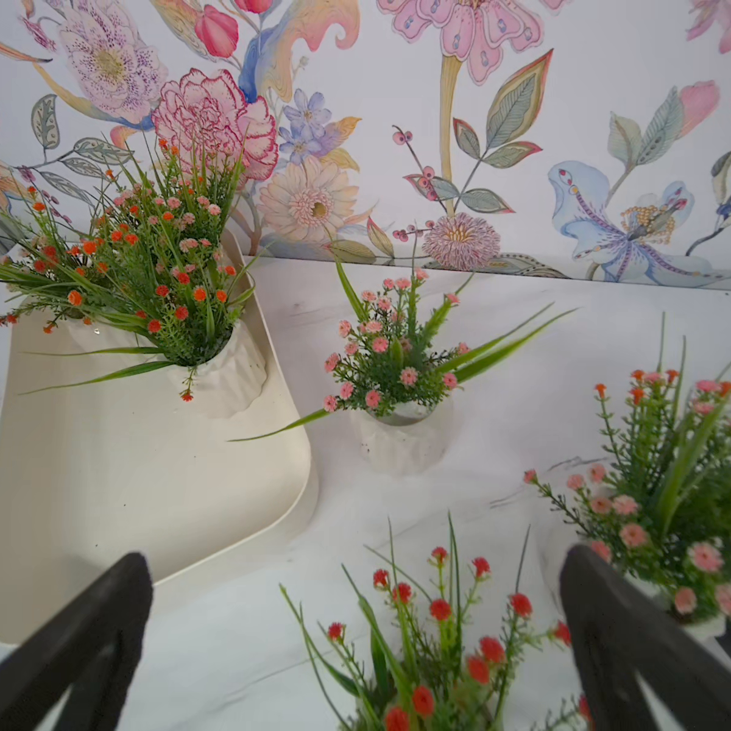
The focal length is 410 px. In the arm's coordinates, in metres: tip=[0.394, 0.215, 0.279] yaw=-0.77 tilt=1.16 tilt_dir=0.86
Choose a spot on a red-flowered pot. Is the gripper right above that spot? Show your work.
Red-flowered pot: pixel (430, 664)
Where the gripper would land: (395, 671)
Gap right in the picture ~ 0.021 m
Gap up in the picture ~ -0.006 m
Picture right, in the arm's axes = (cos(yaw), sin(yaw)) = (cos(-0.77), sin(-0.77)) = (0.718, -0.696)
Picture up, in the arm's axes = (-sin(yaw), cos(yaw)) = (0.696, 0.718)
Move = gap right * picture right + gap up * picture up = 0.021 * (0.718, -0.696) + (-0.006) * (0.696, 0.718) = (0.011, -0.019) m
New position = tip + move = (0.394, 0.215) + (0.011, -0.019) = (0.405, 0.196) m
Distance to move = sqrt(0.011**2 + (-0.019)**2) = 0.022 m
Lined up (within 0.02 m)? 0.022 >= 0.02, so no
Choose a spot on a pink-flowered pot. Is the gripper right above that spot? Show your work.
Pink-flowered pot: pixel (401, 437)
Where the gripper would land: (395, 671)
Gap right in the picture ~ 0.015 m
Gap up in the picture ~ 0.133 m
Picture right, in the arm's axes = (cos(yaw), sin(yaw)) = (cos(-0.77), sin(-0.77)) = (0.718, -0.696)
Picture up, in the arm's axes = (-sin(yaw), cos(yaw)) = (0.696, 0.718)
Move = gap right * picture right + gap up * picture up = 0.015 * (0.718, -0.696) + 0.133 * (0.696, 0.718) = (0.103, 0.085) m
New position = tip + move = (0.394, 0.215) + (0.103, 0.085) = (0.497, 0.300) m
Distance to move = sqrt(0.103**2 + 0.085**2) = 0.134 m
Lined up (within 0.02 m)? 0.134 >= 0.02, so no
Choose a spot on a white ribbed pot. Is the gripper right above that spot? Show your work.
White ribbed pot: pixel (224, 385)
Where the gripper would land: (395, 671)
Gap right in the picture ~ -0.144 m
Gap up in the picture ~ 0.197 m
Picture right, in the arm's axes = (cos(yaw), sin(yaw)) = (cos(-0.77), sin(-0.77)) = (0.718, -0.696)
Picture up, in the arm's axes = (-sin(yaw), cos(yaw)) = (0.696, 0.718)
Move = gap right * picture right + gap up * picture up = -0.144 * (0.718, -0.696) + 0.197 * (0.696, 0.718) = (0.034, 0.242) m
New position = tip + move = (0.394, 0.215) + (0.034, 0.242) = (0.428, 0.457) m
Distance to move = sqrt(0.034**2 + 0.242**2) = 0.244 m
Lined up (within 0.02 m)? 0.244 >= 0.02, so no
